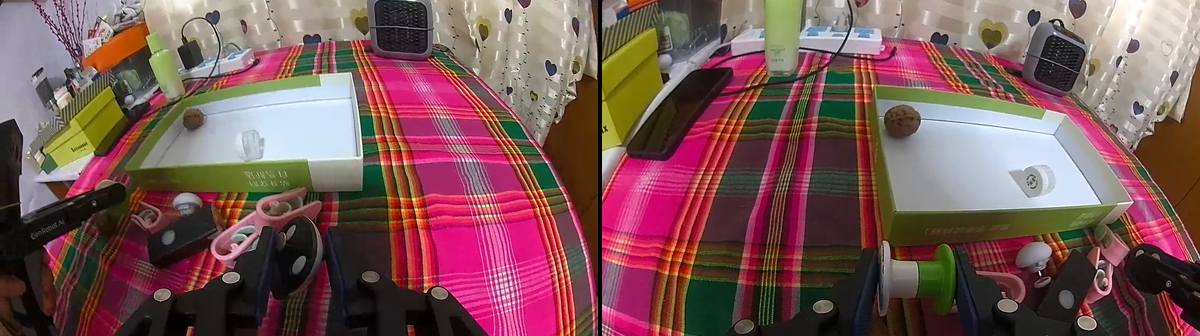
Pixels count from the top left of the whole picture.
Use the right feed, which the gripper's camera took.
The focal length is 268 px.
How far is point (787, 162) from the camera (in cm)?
19.6
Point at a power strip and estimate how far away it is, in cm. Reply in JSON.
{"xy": [827, 38], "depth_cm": 35.0}
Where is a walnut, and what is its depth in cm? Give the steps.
Location: (902, 120)
Opposite edges: (897, 105), (907, 136)
Size in the image = sqrt((907 - 897)**2 + (136 - 105)**2) = 33 px
Real size ~ 2.9 cm
Depth = focal length * real size / size in the image = 268 * 2.9 / 33 = 23.6 cm
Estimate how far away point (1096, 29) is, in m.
0.47
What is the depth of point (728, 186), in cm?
16.6
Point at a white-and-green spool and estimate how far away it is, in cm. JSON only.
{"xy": [917, 280], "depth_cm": 10.6}
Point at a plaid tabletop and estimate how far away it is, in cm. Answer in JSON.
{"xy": [762, 175], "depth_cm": 18.2}
